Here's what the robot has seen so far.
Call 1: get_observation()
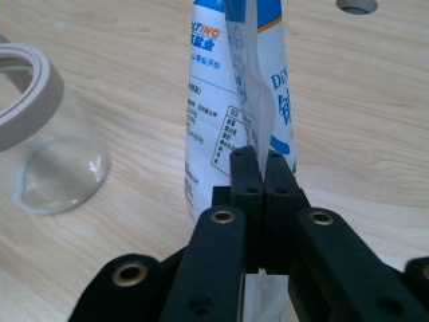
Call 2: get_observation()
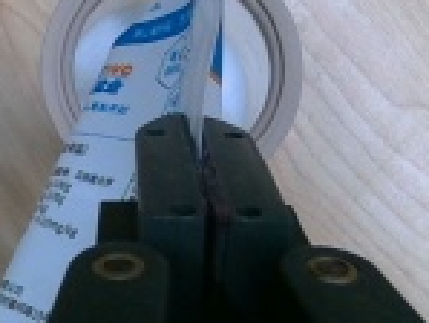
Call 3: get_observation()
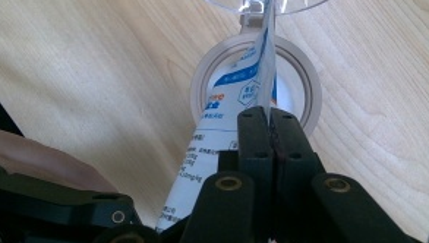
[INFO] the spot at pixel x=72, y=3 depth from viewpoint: 28.9 cm.
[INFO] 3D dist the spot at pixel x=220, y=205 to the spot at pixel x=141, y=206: 23.0 cm.
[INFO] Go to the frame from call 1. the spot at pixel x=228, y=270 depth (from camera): 5.6 cm.
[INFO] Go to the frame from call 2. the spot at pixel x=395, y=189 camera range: 29.7 cm.
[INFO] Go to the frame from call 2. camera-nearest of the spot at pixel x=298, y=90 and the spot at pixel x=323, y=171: The spot at pixel x=298, y=90.
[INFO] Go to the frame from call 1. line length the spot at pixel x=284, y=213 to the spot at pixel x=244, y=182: 1.6 cm.
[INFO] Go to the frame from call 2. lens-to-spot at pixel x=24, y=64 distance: 26.9 cm.
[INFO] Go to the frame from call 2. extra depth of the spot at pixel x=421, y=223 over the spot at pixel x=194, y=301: 21.5 cm.
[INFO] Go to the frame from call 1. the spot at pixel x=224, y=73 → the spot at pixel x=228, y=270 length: 9.0 cm.
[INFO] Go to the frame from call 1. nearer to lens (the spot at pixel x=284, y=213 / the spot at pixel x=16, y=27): The spot at pixel x=284, y=213.
